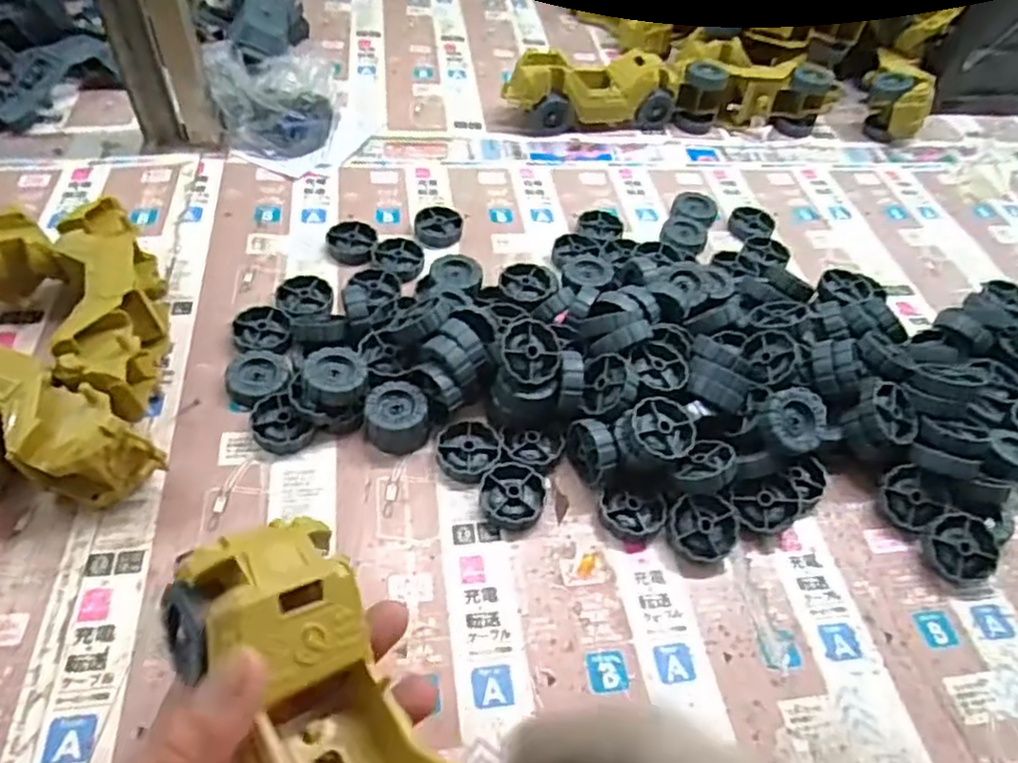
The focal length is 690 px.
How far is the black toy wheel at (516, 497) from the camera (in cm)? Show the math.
Endpoints: (512, 462), (512, 532)
Physical size ≈ 4.2 cm
Apparent size = 532 - 462 = 70 px
Distance = focal length · physical size / apparent size = 690 · 4.2 / 70 = 41.4 cm
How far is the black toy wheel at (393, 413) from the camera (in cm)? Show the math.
Endpoints: (397, 380), (397, 455)
Physical size ≈ 4.6 cm
Apparent size = 455 - 380 = 75 px
Distance = focal length · physical size / apparent size = 690 · 4.6 / 75 = 42.3 cm
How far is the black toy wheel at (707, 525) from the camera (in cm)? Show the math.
Endpoints: (666, 529), (739, 529)
Physical size ≈ 4.2 cm
Apparent size = 739 - 666 = 73 px
Distance = focal length · physical size / apparent size = 690 · 4.2 / 73 = 39.7 cm
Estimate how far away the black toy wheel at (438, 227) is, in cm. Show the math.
Endpoints: (413, 227), (463, 227)
Physical size ≈ 4.0 cm
Apparent size = 463 - 413 = 50 px
Distance = focal length · physical size / apparent size = 690 · 4.0 / 50 = 55.2 cm
